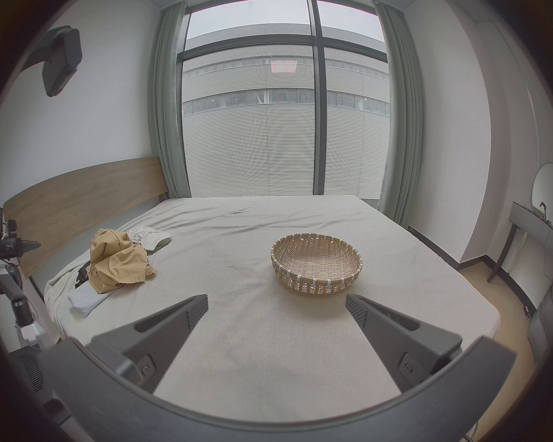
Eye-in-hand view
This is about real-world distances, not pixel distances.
Tell me how far it is between the spot at (346,338) and the spot at (366,133).
Roughly 158.9 cm.
As seen in the photo, which lies farther from the camera: the spot at (346,338) or the spot at (325,196)?
The spot at (325,196).
Please tell me the depth of the spot at (209,215) as seen from the camera.
Roughly 94.2 cm.
Has the spot at (155,198) got more than 100 cm of space between it and the camera? True or false?
True.
Give me the range from the camera to the spot at (366,133).
Roughly 116.5 cm.
Does the camera see the spot at (290,256) from a shorter distance than the spot at (252,204)? True or false?
True.
In the actual world, the spot at (290,256) is how far from the spot at (155,198)?
Roughly 156.4 cm.
